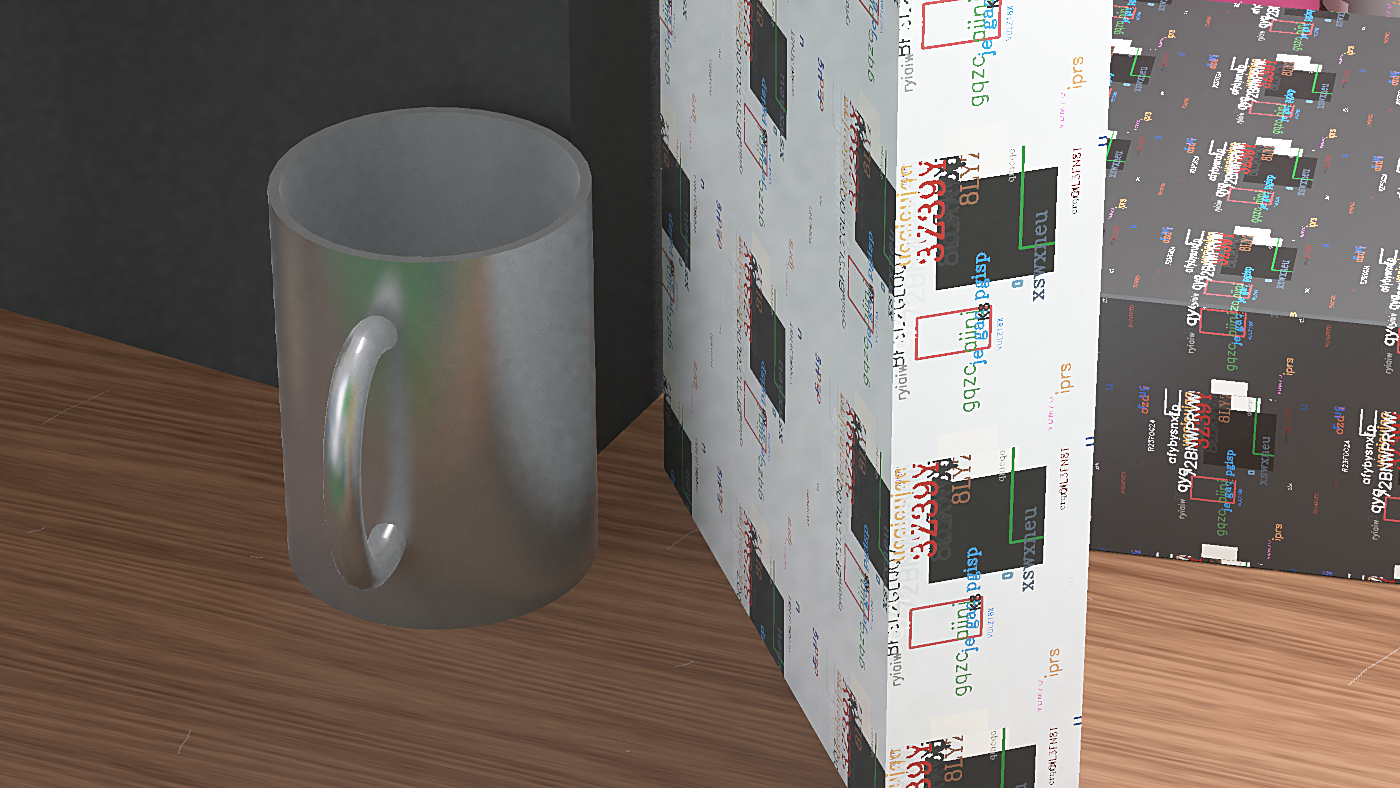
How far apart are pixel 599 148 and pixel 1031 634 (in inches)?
8.51

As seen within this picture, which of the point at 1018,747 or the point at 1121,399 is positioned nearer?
the point at 1018,747

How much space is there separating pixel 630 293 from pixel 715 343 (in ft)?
0.27

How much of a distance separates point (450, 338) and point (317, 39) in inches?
4.97

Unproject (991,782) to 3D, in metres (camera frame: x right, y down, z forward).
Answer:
(0.073, 0.097, 1.222)

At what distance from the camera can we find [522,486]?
1295 mm

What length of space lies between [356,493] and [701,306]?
0.12 meters

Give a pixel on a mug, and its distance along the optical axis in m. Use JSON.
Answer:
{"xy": [436, 365], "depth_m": 1.268}

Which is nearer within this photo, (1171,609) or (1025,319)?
(1025,319)

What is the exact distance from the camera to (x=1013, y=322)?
1.15m

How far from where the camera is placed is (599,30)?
1321mm

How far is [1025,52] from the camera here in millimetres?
1117

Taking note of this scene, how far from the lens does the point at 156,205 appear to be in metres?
1.41

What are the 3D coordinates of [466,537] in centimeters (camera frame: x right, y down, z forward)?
(-6.2, 3.8, 129.6)

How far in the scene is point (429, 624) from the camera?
4.296 ft

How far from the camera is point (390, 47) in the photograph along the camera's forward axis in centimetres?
133.8

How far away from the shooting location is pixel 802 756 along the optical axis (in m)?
1.26
